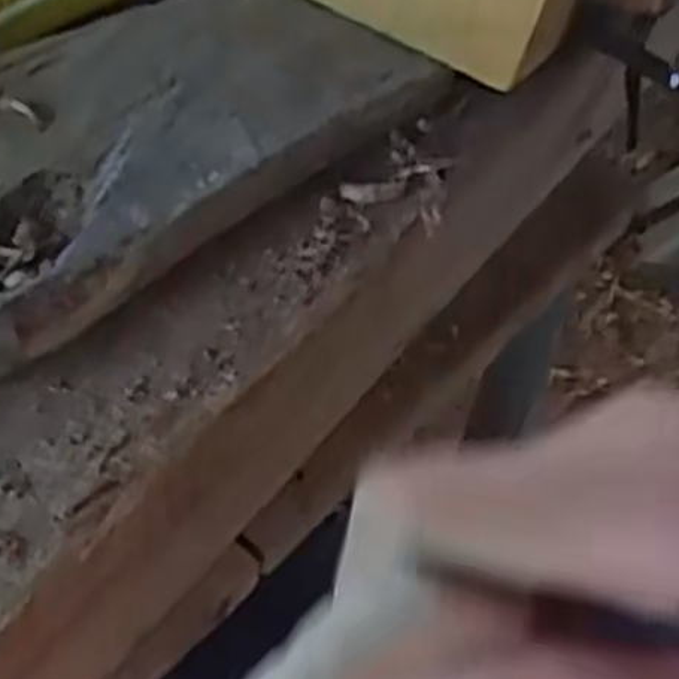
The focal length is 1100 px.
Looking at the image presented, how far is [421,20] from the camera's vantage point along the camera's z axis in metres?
0.414

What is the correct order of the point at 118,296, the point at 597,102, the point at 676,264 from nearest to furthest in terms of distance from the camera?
the point at 118,296
the point at 597,102
the point at 676,264

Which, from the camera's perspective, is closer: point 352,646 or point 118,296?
point 352,646

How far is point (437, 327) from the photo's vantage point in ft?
1.647

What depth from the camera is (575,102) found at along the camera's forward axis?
1.724 ft

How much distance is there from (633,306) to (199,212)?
1.109 meters

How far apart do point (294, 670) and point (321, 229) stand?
0.257 metres

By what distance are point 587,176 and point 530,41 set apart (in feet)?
0.683

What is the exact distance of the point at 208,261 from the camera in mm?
392

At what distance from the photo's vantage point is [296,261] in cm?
39.2

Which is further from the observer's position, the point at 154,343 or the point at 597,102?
the point at 597,102

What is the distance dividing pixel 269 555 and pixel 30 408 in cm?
13.9

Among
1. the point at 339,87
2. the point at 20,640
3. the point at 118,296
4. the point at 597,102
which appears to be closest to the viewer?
the point at 20,640

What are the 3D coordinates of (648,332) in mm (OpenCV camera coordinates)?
(378, -9, 1385)

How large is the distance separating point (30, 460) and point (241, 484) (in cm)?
9.1

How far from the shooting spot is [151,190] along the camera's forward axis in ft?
1.213

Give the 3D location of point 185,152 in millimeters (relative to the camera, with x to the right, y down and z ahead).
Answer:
(-53, -64, 380)

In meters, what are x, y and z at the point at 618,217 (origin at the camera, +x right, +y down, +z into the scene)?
(0.143, -0.063, 0.580)

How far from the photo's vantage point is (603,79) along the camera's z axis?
20.45 inches

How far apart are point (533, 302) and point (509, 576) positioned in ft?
1.244

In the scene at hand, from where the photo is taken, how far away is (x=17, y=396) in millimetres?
350

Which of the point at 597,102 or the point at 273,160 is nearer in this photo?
the point at 273,160

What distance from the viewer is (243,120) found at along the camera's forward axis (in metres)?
0.394
